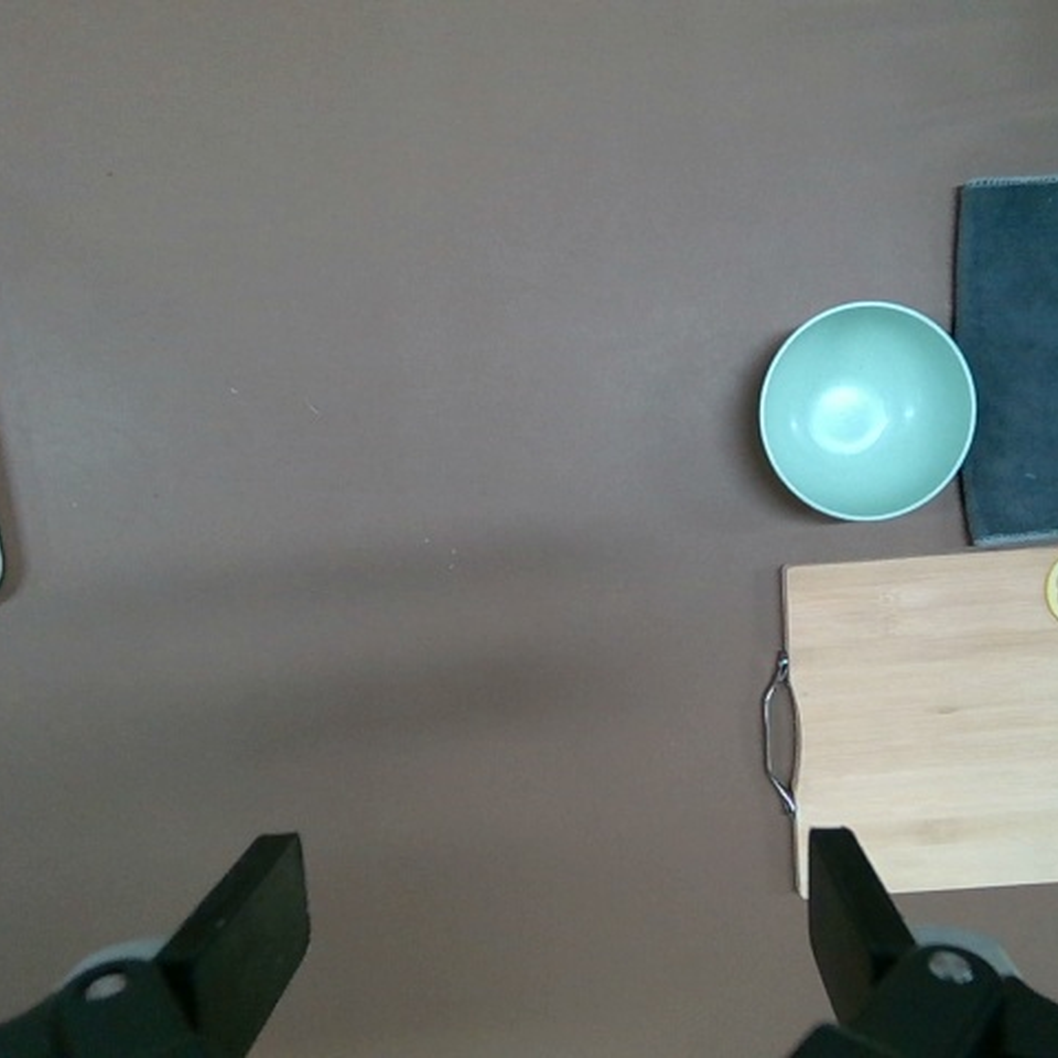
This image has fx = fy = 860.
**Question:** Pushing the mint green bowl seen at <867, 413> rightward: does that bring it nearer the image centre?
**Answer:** no

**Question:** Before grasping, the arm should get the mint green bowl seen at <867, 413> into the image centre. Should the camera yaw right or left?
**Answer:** right

